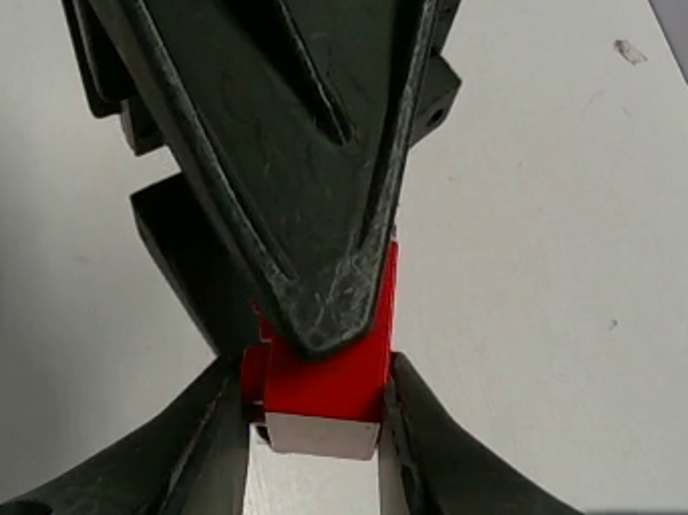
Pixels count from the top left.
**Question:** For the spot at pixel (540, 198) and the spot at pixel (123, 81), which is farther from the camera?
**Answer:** The spot at pixel (540, 198)

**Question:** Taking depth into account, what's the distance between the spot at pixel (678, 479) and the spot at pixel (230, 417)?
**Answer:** 427 millimeters

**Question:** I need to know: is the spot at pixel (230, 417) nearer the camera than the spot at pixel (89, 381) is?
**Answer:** Yes

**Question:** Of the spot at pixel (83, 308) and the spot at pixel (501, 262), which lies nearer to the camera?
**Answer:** The spot at pixel (83, 308)

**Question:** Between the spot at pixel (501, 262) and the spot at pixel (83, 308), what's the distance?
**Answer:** 256 millimeters

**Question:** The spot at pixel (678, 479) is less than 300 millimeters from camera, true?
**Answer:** No

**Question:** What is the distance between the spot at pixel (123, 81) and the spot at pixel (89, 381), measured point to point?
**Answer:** 242 millimeters

